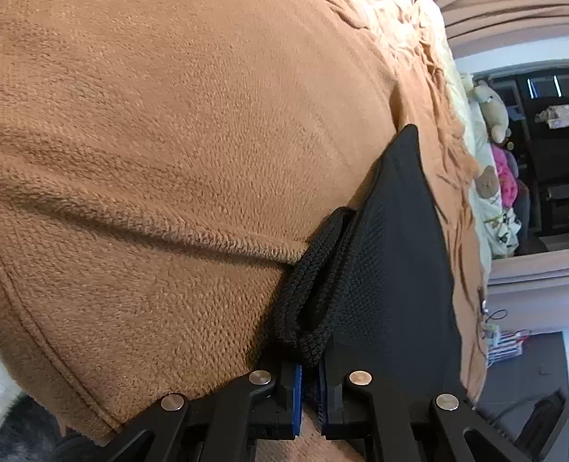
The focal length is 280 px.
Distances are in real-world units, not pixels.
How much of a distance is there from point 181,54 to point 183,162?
4.8cm

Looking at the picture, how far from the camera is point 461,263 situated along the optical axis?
58.8 cm

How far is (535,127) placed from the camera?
4.864ft

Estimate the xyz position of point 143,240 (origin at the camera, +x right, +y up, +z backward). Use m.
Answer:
(-0.041, -0.002, -0.075)

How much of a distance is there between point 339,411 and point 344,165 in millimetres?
147

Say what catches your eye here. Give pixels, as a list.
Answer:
- black garment [378, 279]

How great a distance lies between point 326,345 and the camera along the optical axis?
98 mm

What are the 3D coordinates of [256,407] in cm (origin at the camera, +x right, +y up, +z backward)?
(-0.9, -5.1, -7.0)

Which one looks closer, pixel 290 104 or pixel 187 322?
pixel 187 322

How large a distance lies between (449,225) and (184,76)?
60.4cm

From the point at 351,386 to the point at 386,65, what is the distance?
0.36 metres

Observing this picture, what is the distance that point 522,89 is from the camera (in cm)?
146.5

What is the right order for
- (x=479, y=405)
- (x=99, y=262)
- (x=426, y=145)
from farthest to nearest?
1. (x=479, y=405)
2. (x=426, y=145)
3. (x=99, y=262)

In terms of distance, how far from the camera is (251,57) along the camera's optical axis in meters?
0.12

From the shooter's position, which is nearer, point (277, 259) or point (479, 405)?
point (277, 259)

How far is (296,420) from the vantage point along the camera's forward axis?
2.63 inches

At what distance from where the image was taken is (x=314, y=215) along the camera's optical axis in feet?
0.47

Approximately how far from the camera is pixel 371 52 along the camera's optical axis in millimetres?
295
